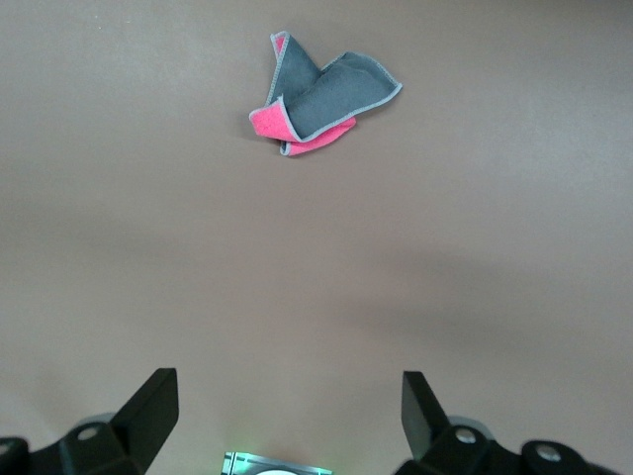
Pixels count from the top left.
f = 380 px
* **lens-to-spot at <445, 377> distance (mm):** 617
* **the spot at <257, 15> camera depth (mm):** 496
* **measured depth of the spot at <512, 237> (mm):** 560
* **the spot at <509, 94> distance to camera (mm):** 514
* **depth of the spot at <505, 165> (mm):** 536
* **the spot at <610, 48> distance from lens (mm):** 498
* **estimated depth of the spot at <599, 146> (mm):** 528
